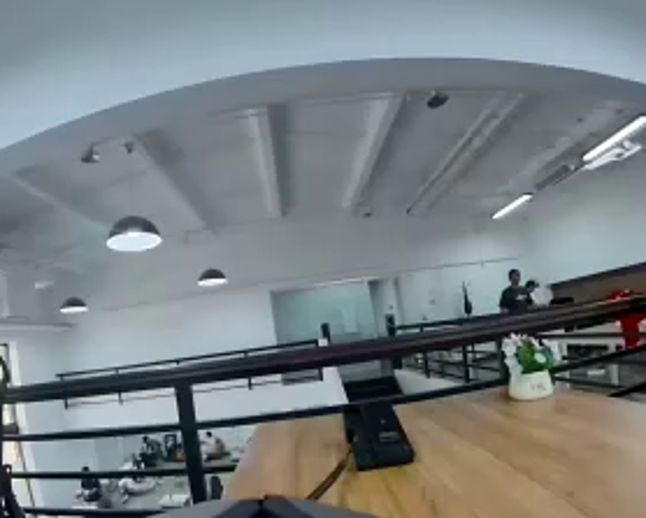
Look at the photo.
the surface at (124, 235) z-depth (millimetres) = 2887
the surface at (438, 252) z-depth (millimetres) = 7350
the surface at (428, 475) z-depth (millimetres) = 584
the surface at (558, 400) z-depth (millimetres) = 902
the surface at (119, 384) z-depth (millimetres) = 1183
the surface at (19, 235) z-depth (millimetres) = 4517
